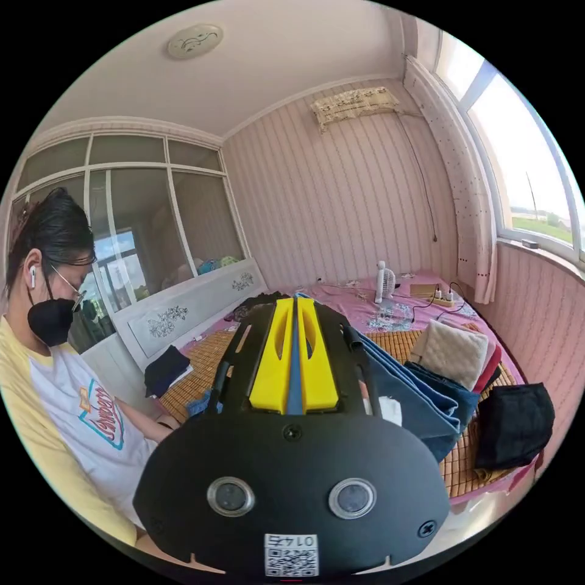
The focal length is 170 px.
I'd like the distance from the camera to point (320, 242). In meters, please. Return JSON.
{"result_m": 2.07}
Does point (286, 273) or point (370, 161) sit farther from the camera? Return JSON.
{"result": "point (286, 273)"}
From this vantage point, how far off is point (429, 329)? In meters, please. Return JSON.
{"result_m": 0.48}
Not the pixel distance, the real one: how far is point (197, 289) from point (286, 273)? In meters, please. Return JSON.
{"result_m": 1.23}
